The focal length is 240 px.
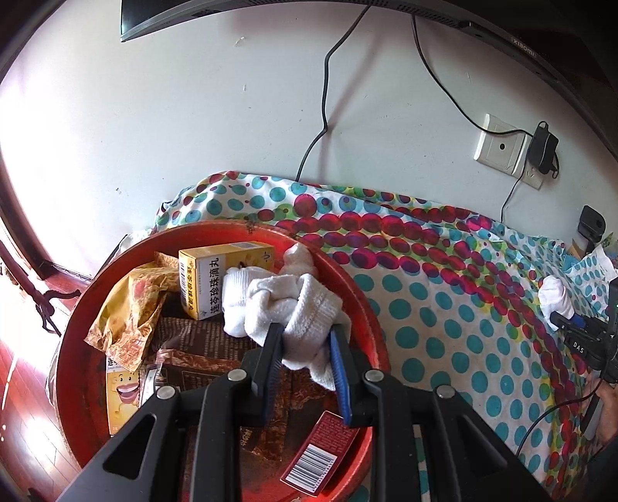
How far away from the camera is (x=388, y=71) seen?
0.22 metres

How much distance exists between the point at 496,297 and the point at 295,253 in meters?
0.28

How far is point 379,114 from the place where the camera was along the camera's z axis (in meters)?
0.27

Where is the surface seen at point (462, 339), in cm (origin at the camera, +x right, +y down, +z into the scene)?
(17.3, 7.9, 20.9)

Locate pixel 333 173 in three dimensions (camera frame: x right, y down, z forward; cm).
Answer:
(4.6, -14.8, 35.7)

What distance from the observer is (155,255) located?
0.25 metres

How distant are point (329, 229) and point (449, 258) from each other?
0.18 meters

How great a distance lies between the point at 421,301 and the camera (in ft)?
0.80

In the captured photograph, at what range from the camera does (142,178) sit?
40.7 cm

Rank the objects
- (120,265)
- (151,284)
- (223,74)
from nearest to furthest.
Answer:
(151,284) → (120,265) → (223,74)

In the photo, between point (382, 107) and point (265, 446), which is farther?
point (382, 107)

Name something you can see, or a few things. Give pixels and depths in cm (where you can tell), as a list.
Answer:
- round red tray (359,293): 20.2 cm
- yellow medicine box (216,278): 17.2 cm
- crumpled white sock (304,313)

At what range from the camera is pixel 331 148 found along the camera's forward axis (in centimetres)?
32.6

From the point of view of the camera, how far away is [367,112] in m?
0.28

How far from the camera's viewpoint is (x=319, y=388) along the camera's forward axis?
0.593 ft

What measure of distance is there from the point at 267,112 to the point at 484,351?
1.402ft

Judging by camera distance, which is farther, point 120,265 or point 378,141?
point 378,141

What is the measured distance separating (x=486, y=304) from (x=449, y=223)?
0.17 meters
